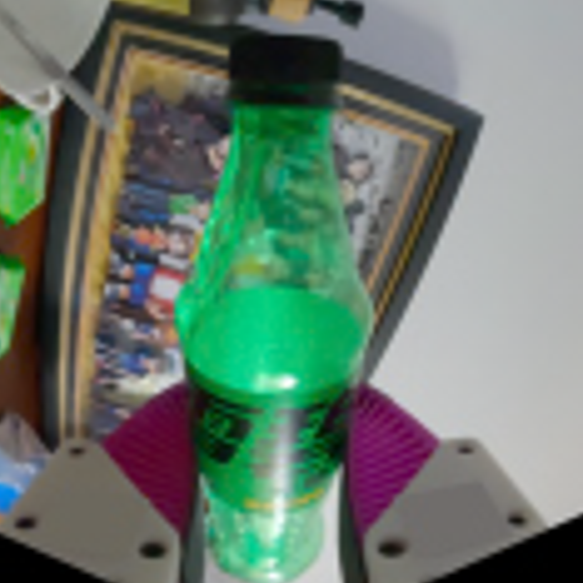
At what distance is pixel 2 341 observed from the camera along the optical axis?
0.288 metres

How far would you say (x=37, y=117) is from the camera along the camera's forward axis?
0.773 ft

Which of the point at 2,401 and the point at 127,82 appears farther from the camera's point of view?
the point at 2,401

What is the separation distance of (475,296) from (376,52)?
30.7 cm

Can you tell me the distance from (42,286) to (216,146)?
21.8cm

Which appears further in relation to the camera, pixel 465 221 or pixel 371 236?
pixel 465 221

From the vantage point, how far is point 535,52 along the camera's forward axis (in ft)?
1.205

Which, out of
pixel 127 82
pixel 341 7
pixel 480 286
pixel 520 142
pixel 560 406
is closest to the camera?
pixel 341 7

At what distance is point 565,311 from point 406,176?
0.337 metres

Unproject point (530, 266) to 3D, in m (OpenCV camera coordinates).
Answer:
(0.298, -0.019, 0.486)

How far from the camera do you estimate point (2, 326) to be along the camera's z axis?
11.14 inches

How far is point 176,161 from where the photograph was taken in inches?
13.52

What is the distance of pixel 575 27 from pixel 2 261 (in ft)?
2.015

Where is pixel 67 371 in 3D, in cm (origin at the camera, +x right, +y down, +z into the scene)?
(-23.9, 9.6, 42.5)

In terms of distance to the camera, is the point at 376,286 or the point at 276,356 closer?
the point at 276,356

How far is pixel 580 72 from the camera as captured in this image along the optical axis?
37.4 cm

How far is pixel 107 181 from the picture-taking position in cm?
34.2

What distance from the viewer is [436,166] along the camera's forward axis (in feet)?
1.210

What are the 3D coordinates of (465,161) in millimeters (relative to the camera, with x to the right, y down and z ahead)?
(159, -111, 360)

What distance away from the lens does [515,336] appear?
533 millimetres

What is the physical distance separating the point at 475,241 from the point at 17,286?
0.461 metres

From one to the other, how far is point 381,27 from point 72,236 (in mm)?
353

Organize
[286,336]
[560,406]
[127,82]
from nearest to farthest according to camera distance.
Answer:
1. [286,336]
2. [127,82]
3. [560,406]
